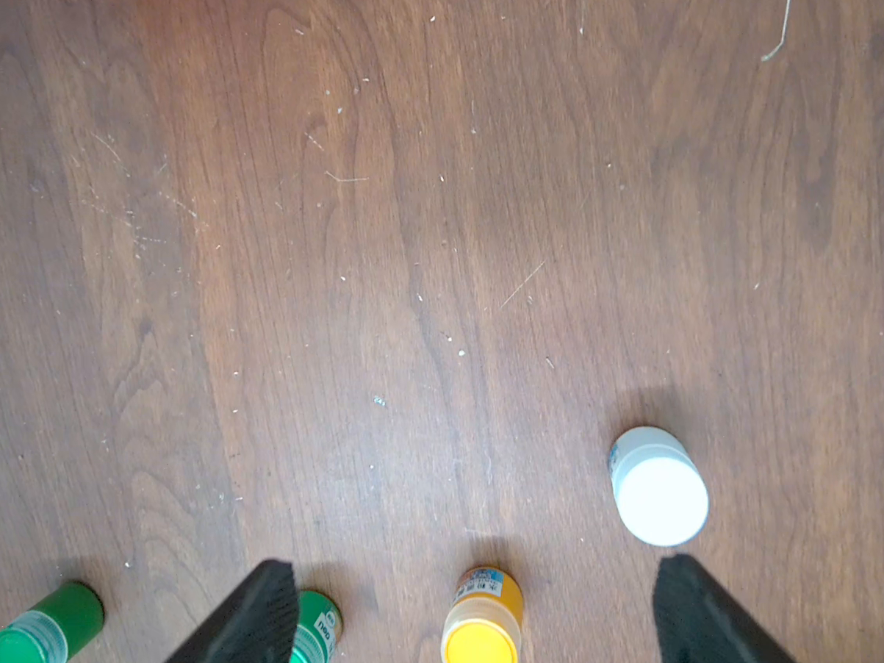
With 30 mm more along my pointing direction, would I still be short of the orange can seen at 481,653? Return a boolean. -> True
